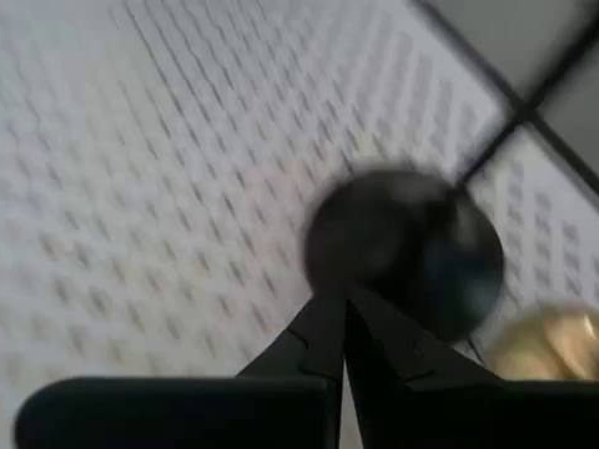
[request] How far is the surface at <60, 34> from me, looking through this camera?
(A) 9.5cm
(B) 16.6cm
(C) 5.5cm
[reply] B
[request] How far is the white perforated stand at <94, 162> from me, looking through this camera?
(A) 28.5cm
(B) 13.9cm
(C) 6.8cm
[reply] B
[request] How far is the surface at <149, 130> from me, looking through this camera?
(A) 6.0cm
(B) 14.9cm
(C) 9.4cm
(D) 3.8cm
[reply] B
